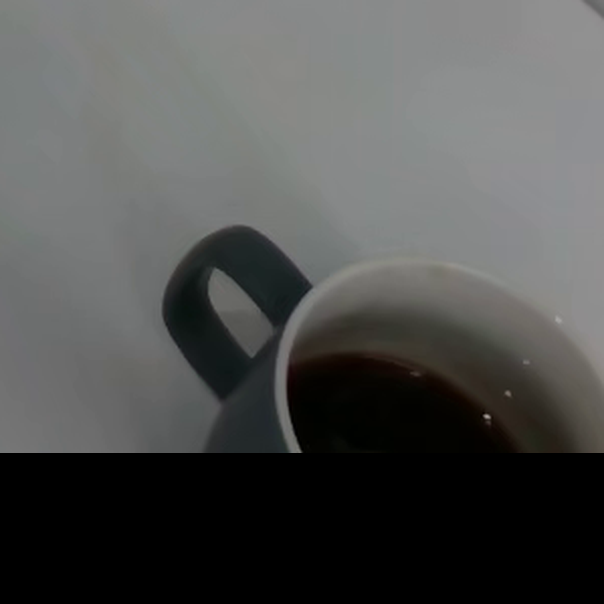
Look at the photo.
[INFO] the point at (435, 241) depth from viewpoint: 401 mm
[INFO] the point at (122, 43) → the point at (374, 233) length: 109 mm
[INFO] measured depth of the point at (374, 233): 397 mm
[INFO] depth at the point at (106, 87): 402 mm
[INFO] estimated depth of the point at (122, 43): 415 mm
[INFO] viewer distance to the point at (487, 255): 403 mm
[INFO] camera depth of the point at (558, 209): 423 mm
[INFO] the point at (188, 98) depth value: 409 mm
